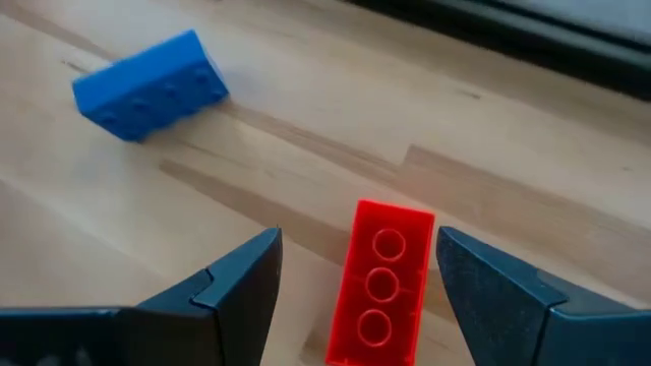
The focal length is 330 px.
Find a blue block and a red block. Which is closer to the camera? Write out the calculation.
Blue block: at (155, 87), depth ≈ 15.8 cm
Red block: at (373, 336), depth ≈ 12.3 cm
Depths: 12.3 < 15.8
Answer: red block
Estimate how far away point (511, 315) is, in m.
0.068
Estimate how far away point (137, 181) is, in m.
0.173
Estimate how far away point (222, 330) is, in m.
0.060
